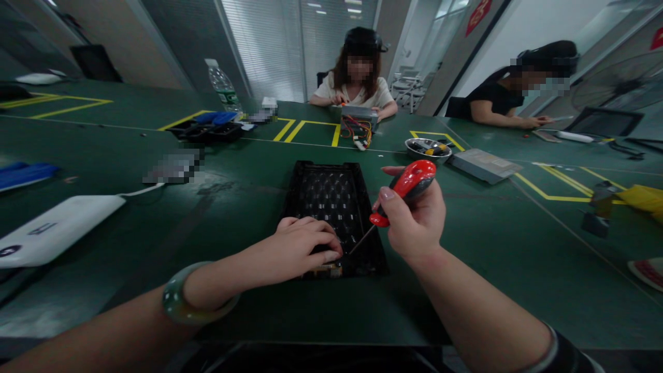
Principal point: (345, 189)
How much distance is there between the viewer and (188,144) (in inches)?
23.49

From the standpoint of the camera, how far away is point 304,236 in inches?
8.20

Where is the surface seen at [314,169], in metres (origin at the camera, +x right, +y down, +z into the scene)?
(-0.088, -0.075, 0.456)

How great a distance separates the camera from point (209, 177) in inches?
16.33

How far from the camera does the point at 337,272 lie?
23.7cm

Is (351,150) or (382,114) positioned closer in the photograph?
(351,150)

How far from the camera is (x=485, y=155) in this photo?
1.938ft

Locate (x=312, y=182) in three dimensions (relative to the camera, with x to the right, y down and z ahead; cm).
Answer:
(-9.0, -2.4, 43.0)

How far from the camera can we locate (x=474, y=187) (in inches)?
19.26

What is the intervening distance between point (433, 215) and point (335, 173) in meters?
0.35

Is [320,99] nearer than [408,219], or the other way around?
[408,219]

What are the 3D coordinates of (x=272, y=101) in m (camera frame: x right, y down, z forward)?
(-0.407, -0.651, 0.891)

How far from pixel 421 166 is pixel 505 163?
61.9 cm

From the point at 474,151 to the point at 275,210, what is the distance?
73.5 cm

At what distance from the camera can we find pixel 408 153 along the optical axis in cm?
60.2

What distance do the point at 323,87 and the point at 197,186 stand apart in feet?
3.49

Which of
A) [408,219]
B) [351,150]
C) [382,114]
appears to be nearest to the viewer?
[408,219]

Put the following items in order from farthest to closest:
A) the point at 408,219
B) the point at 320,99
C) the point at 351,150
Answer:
1. the point at 320,99
2. the point at 351,150
3. the point at 408,219

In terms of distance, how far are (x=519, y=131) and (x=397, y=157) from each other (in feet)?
3.57

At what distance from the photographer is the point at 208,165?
0.46m

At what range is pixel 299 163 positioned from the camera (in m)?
0.43

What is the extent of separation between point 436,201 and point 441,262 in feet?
0.30

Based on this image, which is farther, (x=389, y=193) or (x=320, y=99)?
(x=320, y=99)
